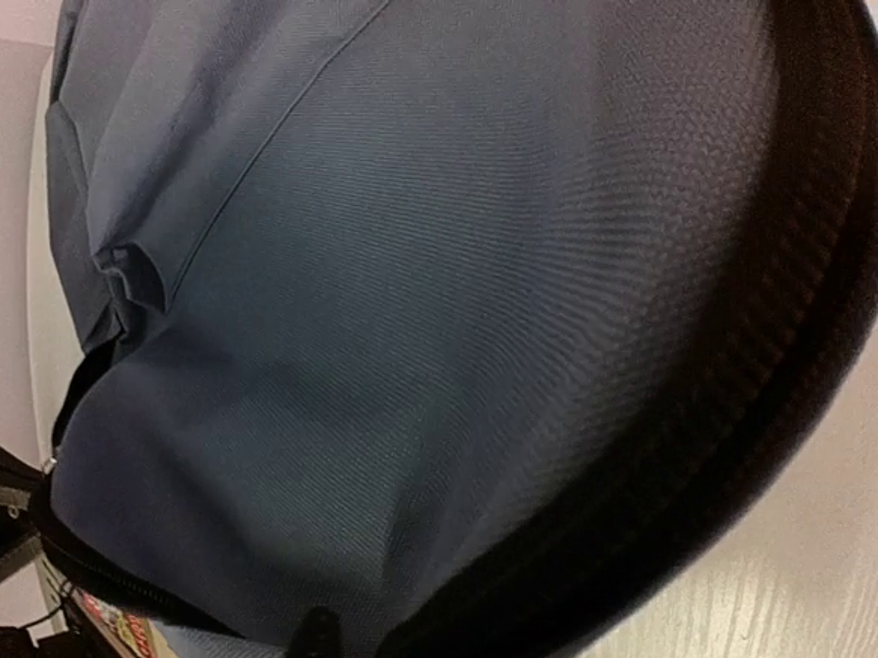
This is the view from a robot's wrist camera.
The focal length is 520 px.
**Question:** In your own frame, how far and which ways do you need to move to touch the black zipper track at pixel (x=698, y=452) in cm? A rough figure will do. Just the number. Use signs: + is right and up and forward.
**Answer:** +5, +4, +0

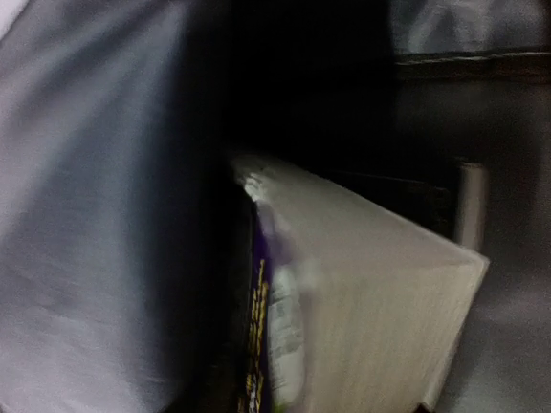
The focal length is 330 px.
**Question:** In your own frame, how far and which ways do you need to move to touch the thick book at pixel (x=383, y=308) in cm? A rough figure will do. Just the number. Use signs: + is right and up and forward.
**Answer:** +1, +5, -3

